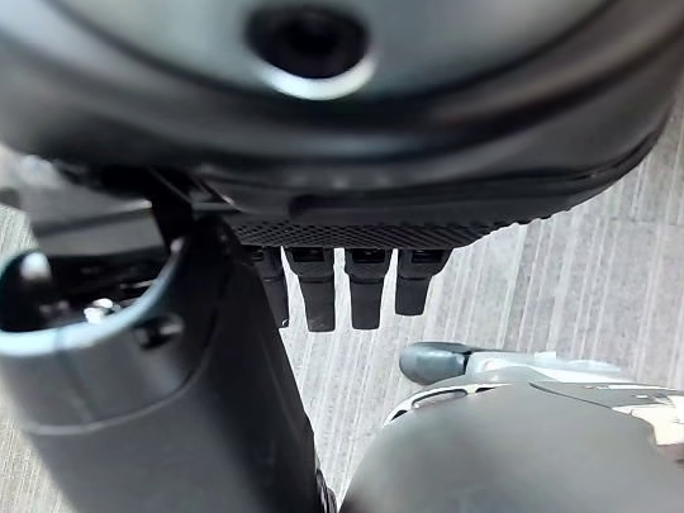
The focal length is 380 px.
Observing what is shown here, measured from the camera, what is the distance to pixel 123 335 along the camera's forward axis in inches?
1.72

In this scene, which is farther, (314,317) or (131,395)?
(314,317)

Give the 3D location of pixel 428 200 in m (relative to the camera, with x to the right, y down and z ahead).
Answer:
(0.015, -0.010, 0.066)

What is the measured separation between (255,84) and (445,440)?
0.101 m

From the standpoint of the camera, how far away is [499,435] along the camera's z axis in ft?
0.336

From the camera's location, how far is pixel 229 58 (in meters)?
0.043

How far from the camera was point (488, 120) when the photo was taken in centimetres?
5.0

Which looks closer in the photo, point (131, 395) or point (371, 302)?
point (131, 395)

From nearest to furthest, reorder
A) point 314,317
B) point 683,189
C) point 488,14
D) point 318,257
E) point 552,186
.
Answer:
point 488,14 < point 552,186 < point 318,257 < point 314,317 < point 683,189

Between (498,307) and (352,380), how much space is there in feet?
0.883

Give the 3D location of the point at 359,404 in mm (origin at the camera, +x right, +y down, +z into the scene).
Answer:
(28, 249, 620)

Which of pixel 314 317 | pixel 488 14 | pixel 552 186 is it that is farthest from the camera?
pixel 314 317

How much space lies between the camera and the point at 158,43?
0.136 ft

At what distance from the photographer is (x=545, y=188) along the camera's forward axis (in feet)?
0.211

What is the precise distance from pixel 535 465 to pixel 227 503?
7.1 cm

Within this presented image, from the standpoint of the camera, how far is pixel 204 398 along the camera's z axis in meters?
0.049

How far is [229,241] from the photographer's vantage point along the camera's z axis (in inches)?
2.52

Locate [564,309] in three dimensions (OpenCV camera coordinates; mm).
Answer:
(345, 83, 569)

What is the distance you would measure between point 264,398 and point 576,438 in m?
0.093

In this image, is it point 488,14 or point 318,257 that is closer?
point 488,14

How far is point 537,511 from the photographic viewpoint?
6.9cm

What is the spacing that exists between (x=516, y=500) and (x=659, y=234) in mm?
656

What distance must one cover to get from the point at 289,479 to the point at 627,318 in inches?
25.70
